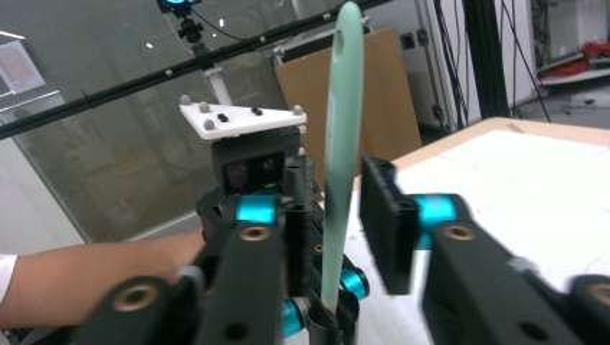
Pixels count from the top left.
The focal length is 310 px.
- Depth of the spot at (x=550, y=176) from the viewer? In feet, please. Just the number.
= 1.3
- What distance is there between the spot at (x=87, y=166) and the spot at (x=76, y=236)? In feet, please. Just the number.
= 1.9
- If I drew a straight line from the spot at (x=550, y=176) to the spot at (x=138, y=160), how long would it be? In feet, please. Just the number.
= 8.3
- Judging from the image, how far is the spot at (x=376, y=322) from the spot at (x=92, y=66)? In feet, please. Just the number.
= 8.8
